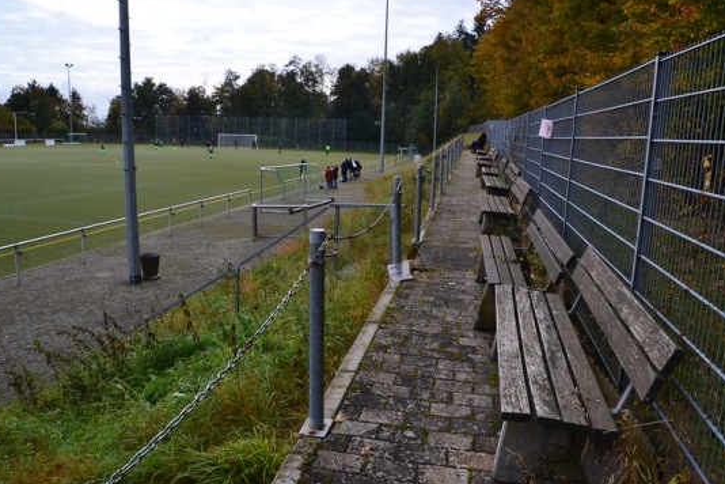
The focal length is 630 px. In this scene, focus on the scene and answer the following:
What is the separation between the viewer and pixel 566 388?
3.27 metres

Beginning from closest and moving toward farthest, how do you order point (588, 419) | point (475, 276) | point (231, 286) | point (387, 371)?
point (588, 419) < point (387, 371) < point (475, 276) < point (231, 286)

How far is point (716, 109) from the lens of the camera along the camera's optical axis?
2899mm

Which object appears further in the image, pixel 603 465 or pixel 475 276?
pixel 475 276

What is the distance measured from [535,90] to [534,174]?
16.2m

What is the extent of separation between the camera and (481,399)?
4.23m

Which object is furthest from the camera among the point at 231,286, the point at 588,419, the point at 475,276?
the point at 231,286

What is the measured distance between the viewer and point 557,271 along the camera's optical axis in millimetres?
5118

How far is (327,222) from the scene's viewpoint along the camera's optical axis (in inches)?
686

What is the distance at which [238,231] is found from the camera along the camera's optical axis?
18.6 metres

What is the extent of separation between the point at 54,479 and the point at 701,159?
389cm

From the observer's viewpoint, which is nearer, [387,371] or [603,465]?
[603,465]

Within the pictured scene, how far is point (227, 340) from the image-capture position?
591 centimetres

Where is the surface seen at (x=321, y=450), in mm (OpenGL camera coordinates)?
(-233, -1175, -3554)

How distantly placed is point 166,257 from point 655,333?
13.5 metres

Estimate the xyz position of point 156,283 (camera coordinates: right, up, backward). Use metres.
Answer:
(-4.09, -0.82, -12.55)

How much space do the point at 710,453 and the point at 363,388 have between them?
2256 mm

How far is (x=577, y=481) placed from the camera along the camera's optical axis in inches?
127

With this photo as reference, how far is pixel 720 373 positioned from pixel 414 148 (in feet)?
234

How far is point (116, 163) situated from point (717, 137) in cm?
4978

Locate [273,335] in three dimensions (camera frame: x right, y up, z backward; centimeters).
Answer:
(-83, -87, -589)

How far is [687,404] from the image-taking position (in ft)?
9.55
